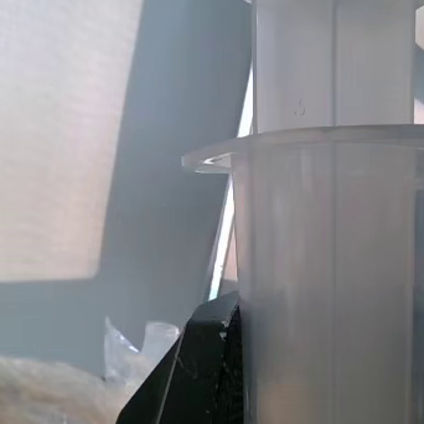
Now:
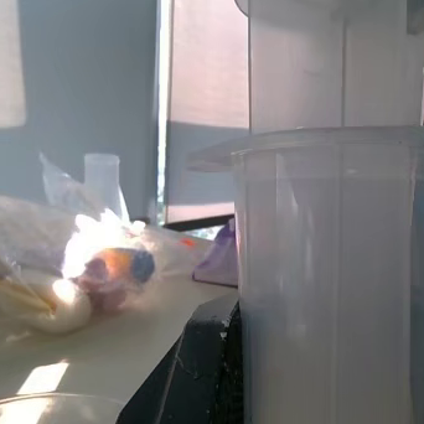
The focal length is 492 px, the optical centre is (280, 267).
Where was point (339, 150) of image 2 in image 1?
moved
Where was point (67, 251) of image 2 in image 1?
out of view
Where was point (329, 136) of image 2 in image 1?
moved
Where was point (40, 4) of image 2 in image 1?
[128, 177]
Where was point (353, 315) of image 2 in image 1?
moved
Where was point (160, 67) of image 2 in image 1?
[222, 231]
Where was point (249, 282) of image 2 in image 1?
moved
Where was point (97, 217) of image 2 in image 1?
hidden
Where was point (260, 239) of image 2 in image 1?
moved
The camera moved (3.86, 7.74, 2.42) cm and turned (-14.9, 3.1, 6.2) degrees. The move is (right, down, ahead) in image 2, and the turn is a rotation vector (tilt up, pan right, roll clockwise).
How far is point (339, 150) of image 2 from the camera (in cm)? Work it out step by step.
Match in image 1: it moved, so can't triangulate
Depth ~ 7.4 cm
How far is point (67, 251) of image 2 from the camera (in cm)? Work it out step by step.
Match in image 1: out of view, so can't triangulate
Depth ~ 47.5 cm
